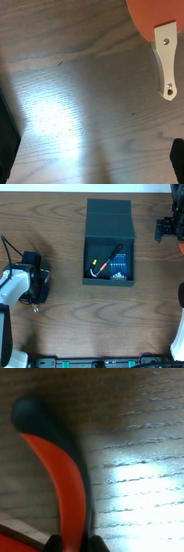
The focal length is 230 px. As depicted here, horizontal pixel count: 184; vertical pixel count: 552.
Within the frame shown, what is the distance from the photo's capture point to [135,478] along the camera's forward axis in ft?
0.287

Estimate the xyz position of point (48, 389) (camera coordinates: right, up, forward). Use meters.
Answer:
(-0.014, 0.022, 0.072)

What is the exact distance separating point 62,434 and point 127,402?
0.024 meters

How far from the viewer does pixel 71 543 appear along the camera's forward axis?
9.1cm

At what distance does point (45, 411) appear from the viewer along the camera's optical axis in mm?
74

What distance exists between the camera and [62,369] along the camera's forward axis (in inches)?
2.72

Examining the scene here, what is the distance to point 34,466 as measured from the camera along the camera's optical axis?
0.274 feet

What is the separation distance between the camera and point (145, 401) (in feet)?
0.245

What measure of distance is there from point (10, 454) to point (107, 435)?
0.035m

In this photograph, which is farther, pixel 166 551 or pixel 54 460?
pixel 166 551

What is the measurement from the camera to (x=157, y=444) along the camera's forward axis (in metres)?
0.081

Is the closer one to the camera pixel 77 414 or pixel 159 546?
pixel 77 414

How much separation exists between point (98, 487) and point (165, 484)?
0.026m

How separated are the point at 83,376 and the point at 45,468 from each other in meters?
0.035

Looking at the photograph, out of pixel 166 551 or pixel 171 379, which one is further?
pixel 166 551

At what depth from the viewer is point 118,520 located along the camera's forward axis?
9.6cm

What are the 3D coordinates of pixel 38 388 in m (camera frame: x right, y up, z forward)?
(-0.017, 0.023, 0.071)

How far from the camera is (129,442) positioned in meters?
0.081

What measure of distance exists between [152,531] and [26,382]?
7.8 cm

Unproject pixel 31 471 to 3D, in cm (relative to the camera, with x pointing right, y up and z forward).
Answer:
(-2.3, -0.4, 8.5)

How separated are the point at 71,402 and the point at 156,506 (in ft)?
0.176
